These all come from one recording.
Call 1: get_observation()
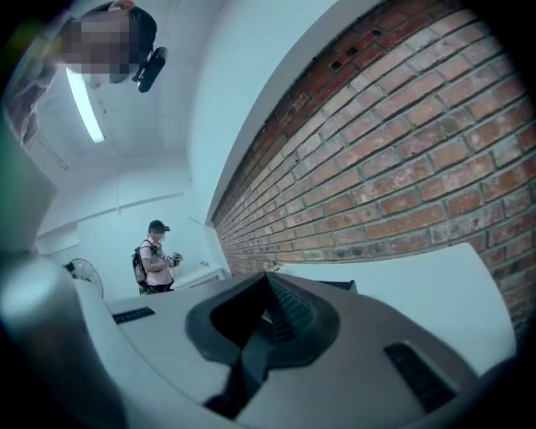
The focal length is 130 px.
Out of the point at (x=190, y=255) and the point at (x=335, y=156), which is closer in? The point at (x=335, y=156).
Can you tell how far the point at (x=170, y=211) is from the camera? 191 centimetres.
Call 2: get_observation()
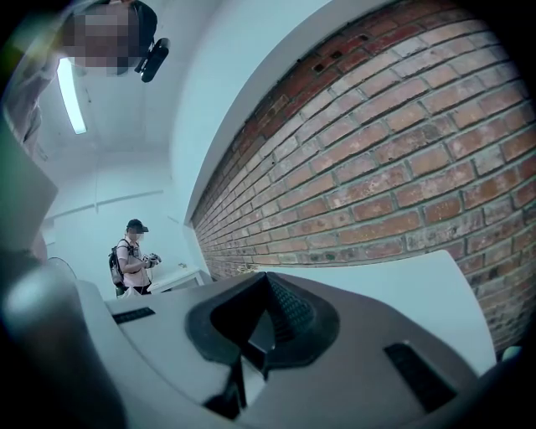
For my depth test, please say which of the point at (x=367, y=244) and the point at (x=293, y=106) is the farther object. The point at (x=293, y=106).
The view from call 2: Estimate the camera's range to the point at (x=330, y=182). 35 centimetres.
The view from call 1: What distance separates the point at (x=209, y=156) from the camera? 93 centimetres.
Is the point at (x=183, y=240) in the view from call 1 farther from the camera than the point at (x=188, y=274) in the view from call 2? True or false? True.
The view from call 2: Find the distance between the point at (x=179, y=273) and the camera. 119 centimetres.
